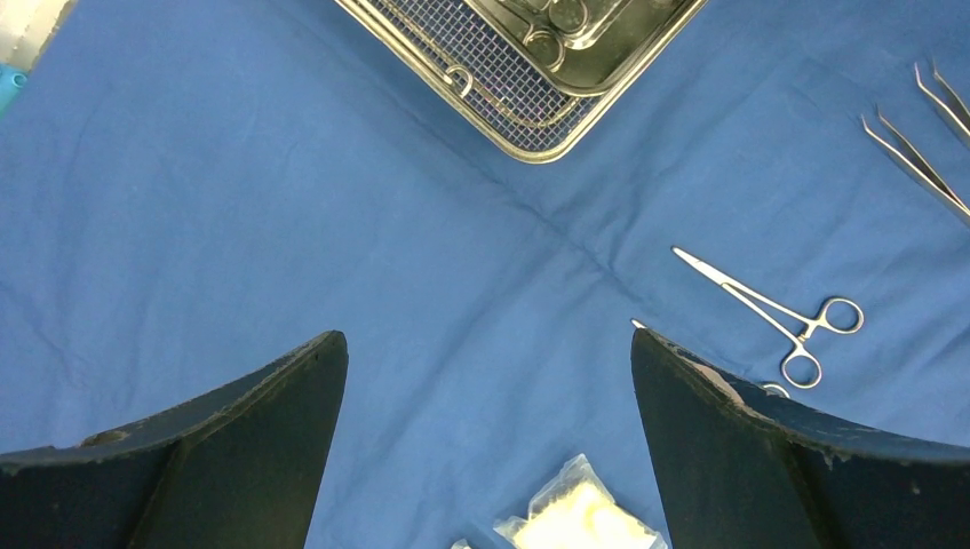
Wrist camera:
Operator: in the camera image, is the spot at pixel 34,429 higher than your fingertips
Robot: No.
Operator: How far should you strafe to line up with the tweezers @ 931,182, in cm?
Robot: 29.4 cm right to line up with the tweezers @ 931,182.
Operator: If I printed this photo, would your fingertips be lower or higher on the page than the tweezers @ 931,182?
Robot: In the photo, the fingertips appear lower than the tweezers @ 931,182.
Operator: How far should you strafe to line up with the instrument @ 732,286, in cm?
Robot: 17.1 cm right to line up with the instrument @ 732,286.
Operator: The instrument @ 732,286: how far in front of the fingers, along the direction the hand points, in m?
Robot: It's 0.132 m.
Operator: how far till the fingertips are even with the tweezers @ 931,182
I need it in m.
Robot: That'd be 0.171 m.
